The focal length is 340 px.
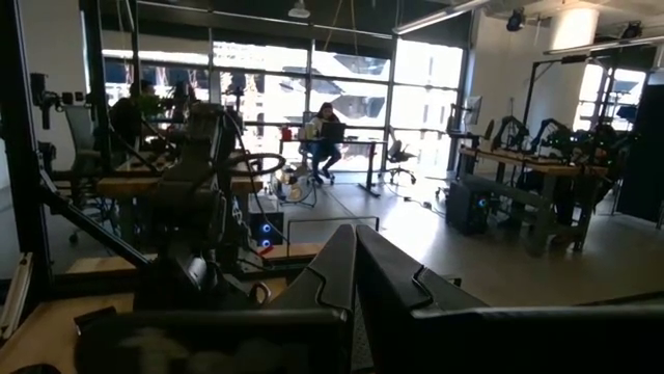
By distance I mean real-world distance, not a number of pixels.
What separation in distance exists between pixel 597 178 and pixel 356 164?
2897mm

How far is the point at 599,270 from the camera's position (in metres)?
2.978

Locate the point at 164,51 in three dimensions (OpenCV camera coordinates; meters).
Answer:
(-2.065, -1.656, 4.180)

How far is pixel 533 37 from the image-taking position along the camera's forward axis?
5.000 meters

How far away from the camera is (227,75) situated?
173.68 inches

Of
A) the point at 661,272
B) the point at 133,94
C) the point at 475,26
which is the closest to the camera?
the point at 133,94

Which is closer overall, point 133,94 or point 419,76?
point 133,94

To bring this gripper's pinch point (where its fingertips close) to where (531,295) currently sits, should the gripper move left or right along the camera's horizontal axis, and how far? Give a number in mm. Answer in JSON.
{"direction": "right", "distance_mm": 1496}

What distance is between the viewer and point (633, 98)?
4406 millimetres

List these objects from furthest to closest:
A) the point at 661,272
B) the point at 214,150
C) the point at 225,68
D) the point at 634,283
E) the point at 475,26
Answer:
the point at 475,26 → the point at 225,68 → the point at 661,272 → the point at 634,283 → the point at 214,150

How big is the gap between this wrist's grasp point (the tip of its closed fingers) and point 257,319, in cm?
7.7

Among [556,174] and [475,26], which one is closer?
[556,174]

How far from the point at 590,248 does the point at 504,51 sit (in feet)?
9.839

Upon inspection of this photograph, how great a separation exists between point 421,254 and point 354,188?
2.141m

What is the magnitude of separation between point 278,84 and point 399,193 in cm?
230.5

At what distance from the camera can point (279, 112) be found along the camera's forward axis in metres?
4.641

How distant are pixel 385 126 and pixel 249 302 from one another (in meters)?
4.777

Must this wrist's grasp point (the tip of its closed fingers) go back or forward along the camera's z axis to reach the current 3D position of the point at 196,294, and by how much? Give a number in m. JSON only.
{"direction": "forward", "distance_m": 0.237}

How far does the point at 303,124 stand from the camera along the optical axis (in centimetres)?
466.0

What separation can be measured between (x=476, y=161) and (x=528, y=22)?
2.712 metres

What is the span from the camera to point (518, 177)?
3.559 meters

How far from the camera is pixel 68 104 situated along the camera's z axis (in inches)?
71.13

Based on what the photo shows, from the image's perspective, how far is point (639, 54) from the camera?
435.2 centimetres

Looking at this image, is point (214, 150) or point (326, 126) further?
point (326, 126)

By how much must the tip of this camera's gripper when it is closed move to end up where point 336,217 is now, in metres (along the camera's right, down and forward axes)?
(0.062, 0.354, 3.722)

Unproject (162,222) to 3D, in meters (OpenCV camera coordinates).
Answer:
(-0.191, 0.043, 0.383)

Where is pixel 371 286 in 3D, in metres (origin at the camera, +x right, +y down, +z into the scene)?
(0.011, 0.026, 0.085)
